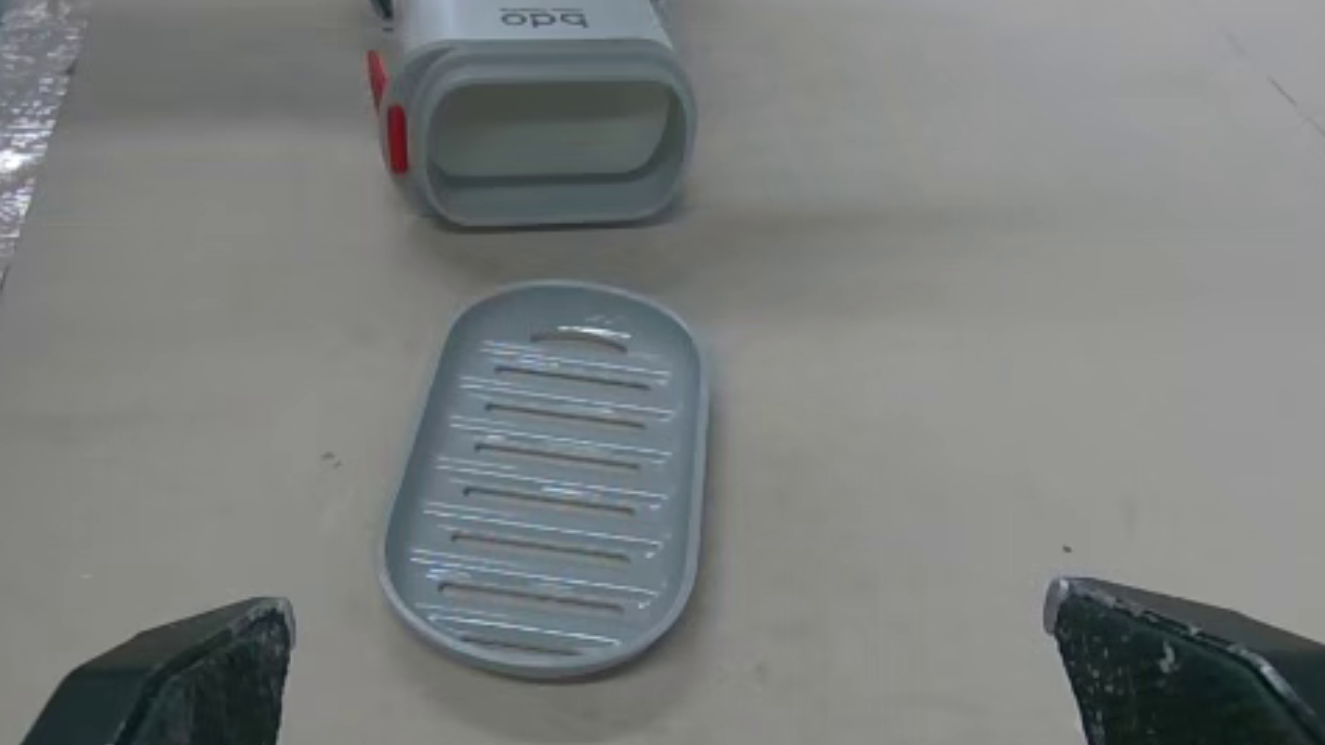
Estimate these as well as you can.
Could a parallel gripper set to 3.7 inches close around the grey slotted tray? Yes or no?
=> yes
